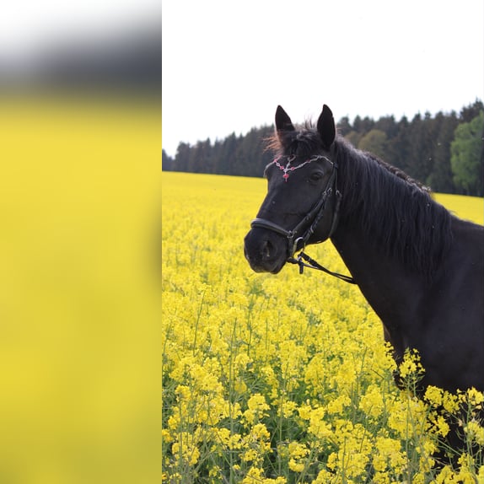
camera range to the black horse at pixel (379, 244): 369.7 centimeters
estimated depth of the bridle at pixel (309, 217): 364.2 centimeters
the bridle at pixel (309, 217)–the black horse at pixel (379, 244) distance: 32.4 centimeters
